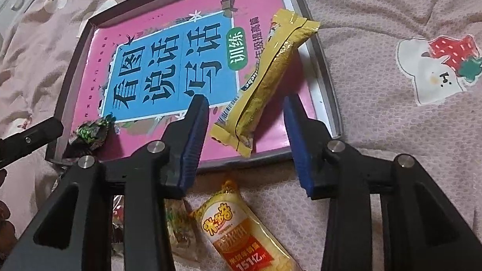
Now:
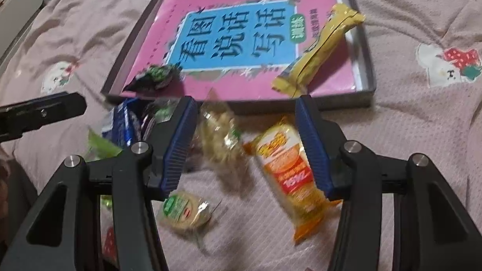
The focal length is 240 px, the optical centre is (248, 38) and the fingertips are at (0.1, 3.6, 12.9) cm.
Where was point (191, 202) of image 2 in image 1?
out of view
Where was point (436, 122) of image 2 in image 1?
[431, 154]
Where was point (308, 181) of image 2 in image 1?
[264, 265]
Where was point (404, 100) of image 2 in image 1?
[387, 135]
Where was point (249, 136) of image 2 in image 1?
[196, 199]
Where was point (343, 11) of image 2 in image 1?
[289, 20]
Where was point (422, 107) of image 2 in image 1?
[412, 140]
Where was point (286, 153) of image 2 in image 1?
[234, 231]
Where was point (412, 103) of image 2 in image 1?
[398, 138]
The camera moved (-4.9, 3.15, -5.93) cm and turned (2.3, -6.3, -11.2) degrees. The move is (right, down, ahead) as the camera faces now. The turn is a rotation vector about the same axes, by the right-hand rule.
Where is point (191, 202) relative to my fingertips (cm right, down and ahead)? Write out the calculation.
Match in image 1: out of view, so can't triangulate
Estimated depth ~ 15.6 cm
Right of the camera ~ -4.5 cm
Down from the camera ~ 13.1 cm
Offset = (right, down, depth) - fingertips = (-4.5, 13.1, 15.6) - (0.1, 3.6, 12.9) = (-4.6, 9.5, 2.7) cm
Between the fingers? no
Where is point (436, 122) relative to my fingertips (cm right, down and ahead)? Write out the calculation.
Match in image 1: (431, 154)
Lens distortion: too large to triangulate
Estimated depth ~ 15.4 cm
Right of the camera ~ 16.6 cm
Down from the camera ~ 7.4 cm
Offset = (right, down, depth) - fingertips = (16.6, 7.4, 15.4) - (0.1, 3.6, 12.9) = (16.5, 3.8, 2.5) cm
Between the fingers? no
